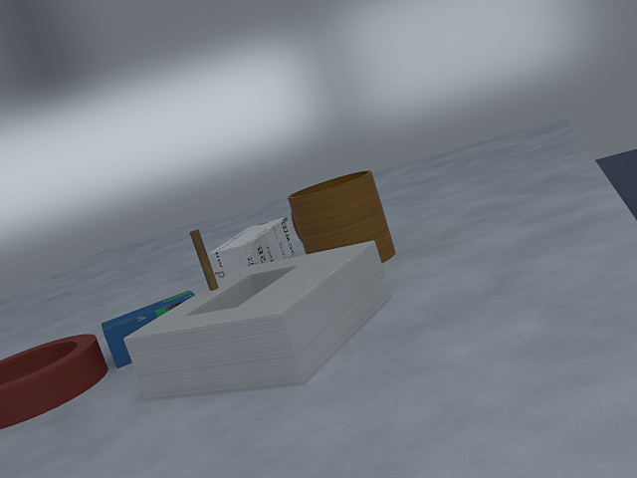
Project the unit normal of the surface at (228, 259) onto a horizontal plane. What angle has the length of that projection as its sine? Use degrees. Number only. 90
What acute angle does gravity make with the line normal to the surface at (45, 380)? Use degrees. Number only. 90
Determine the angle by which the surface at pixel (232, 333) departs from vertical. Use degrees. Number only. 0
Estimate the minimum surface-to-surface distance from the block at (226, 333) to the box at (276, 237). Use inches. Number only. 5
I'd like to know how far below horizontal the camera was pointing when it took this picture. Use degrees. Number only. 9
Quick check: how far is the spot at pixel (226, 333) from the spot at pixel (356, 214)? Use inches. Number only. 8
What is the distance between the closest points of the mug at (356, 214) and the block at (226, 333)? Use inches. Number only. 3
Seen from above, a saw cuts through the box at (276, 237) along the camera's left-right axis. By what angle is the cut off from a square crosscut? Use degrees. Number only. 19
